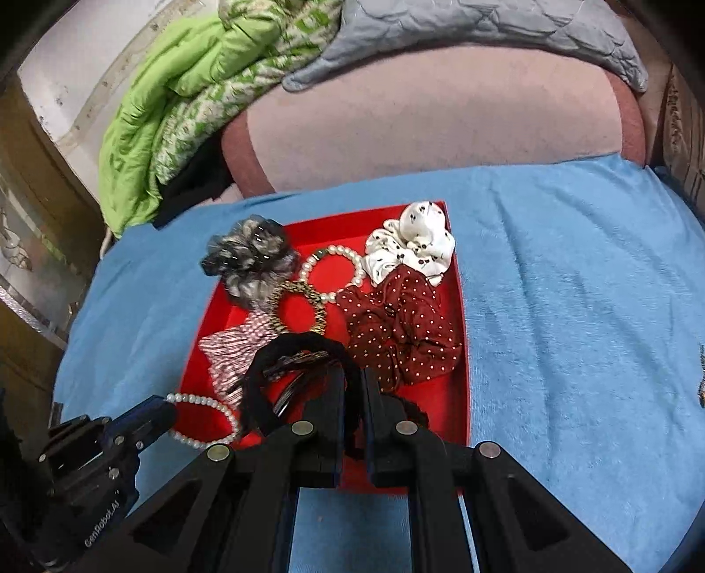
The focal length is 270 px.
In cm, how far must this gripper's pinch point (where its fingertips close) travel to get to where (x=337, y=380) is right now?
2.1

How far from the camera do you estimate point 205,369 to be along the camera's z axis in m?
0.235

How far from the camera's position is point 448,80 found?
10.00 inches

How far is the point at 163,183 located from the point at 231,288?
0.452 metres

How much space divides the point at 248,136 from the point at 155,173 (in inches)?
11.29

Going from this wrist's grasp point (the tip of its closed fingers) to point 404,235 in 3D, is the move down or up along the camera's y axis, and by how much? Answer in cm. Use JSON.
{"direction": "up", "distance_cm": 9.3}

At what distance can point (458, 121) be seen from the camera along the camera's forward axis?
0.946ft

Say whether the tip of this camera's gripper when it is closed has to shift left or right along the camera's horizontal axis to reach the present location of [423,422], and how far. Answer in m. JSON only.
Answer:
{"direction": "right", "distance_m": 0.046}

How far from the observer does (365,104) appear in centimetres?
30.1

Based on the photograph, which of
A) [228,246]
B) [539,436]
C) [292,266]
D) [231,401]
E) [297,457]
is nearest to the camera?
[297,457]

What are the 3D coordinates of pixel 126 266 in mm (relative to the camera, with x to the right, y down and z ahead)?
(-497, -83, 454)

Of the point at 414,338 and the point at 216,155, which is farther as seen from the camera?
the point at 216,155

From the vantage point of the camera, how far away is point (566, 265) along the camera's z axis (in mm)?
186

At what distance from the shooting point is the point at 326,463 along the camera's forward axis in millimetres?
67

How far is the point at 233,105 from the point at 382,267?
1.273ft

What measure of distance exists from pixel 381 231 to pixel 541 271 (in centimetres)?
15.3

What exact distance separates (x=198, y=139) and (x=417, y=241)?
0.455m

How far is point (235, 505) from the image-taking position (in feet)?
0.182

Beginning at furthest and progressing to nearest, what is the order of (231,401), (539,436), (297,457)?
(231,401), (539,436), (297,457)

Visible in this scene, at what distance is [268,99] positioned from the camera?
32.8 centimetres

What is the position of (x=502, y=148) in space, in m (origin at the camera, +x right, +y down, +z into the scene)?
(0.224, -0.225, 0.298)

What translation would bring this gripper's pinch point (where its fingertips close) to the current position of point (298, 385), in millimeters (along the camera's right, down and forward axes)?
(-37, 22, 57)

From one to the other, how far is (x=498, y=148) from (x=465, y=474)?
406 millimetres

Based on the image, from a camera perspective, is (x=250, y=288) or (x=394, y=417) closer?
(x=394, y=417)

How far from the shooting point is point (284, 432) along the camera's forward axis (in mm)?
74

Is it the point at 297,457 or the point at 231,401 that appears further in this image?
the point at 231,401

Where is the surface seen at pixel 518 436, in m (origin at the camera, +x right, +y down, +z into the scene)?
(0.115, 0.089, 0.139)
